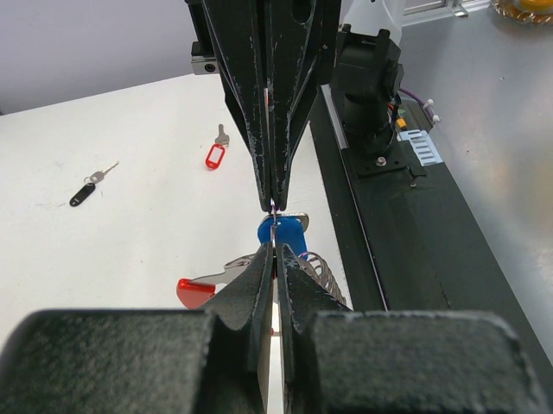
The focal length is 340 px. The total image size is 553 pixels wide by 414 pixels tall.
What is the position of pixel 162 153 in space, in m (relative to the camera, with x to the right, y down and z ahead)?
(-0.194, -0.099, 0.567)

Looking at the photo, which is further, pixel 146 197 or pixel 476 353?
pixel 146 197

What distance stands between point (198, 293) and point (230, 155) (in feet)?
1.207

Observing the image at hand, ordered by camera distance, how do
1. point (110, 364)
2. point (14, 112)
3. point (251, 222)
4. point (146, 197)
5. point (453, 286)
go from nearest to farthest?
point (110, 364), point (453, 286), point (251, 222), point (146, 197), point (14, 112)

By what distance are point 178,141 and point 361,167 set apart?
31.0cm

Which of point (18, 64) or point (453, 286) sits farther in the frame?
point (18, 64)

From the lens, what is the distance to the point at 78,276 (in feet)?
1.490

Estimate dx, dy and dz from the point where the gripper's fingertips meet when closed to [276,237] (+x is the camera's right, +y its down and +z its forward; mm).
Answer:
(1, -6, 6)

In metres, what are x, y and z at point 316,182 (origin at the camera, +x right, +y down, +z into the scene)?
(0.054, -0.042, 0.483)

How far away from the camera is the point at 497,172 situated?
438mm

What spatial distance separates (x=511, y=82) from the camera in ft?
1.719

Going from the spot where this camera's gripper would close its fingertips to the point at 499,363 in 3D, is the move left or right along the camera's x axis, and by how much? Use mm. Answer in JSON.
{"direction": "right", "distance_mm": 22}

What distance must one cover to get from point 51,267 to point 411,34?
2.387ft

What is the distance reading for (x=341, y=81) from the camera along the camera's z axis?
0.423 metres

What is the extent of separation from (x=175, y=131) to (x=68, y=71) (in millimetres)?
328

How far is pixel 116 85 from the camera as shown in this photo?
0.745m

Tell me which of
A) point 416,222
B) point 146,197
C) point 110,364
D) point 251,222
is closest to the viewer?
point 110,364

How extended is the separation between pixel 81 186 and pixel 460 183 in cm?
57.2

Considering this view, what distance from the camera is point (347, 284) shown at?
0.393 meters

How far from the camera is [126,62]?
70.8 cm

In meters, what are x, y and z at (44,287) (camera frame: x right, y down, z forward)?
(-0.316, 0.102, 0.453)

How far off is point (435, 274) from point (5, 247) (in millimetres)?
600

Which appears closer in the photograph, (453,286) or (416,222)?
(453,286)

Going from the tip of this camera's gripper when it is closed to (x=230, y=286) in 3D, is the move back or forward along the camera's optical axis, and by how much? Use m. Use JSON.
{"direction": "back", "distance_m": 0.054}

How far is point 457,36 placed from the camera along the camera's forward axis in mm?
611

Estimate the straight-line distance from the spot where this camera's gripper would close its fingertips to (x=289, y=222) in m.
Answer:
0.016

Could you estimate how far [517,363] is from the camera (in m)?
0.031
